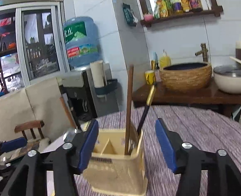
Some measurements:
Q1. Along the viewing direction, how far away is the black gold-tipped utensil near (147, 105) in cm? No need to be exact.
A1. 22

Q2. Measure how much further back the spot at (126, 31) is relative to the spot at (84, 161). (Unit: cm) No need to be exact.
A2. 81

Q3. What depth does the camera see the spot at (63, 167) at in cm? No need to be exact.
A3. 6

Q4. Estimate depth: the spot at (175, 40). (Unit: cm) No need to be exact.
A4. 96

